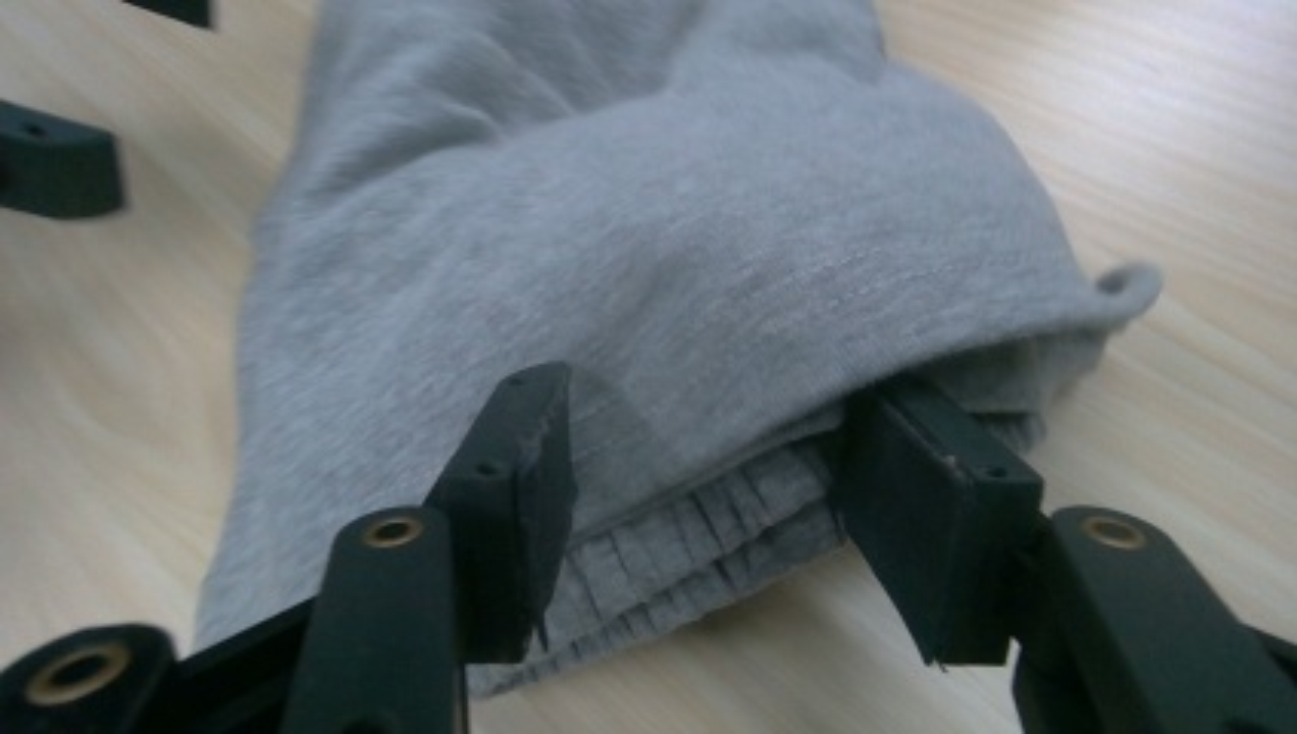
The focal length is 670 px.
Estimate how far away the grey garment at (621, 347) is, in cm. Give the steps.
Actual size ≈ 19.7 cm
Edge pixels: (243, 347), (1099, 347)
Size in pixels = 1099 - 243 = 856 px
Distance = focal length × actual size / size in pixels = 670 × 19.7 / 856 = 15.4 cm
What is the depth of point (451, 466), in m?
0.074
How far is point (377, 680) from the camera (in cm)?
4.9
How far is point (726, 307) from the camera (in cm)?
12.1
